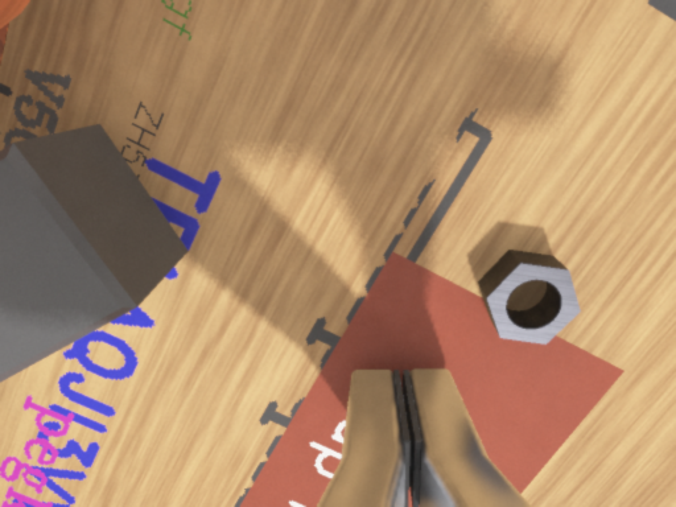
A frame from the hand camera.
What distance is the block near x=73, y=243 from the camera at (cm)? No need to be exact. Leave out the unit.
8
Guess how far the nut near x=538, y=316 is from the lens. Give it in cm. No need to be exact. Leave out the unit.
11
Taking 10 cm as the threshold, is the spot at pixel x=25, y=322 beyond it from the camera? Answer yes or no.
No
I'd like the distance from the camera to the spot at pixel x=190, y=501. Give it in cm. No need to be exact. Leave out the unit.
13
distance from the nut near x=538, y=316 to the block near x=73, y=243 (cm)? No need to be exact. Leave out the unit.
9
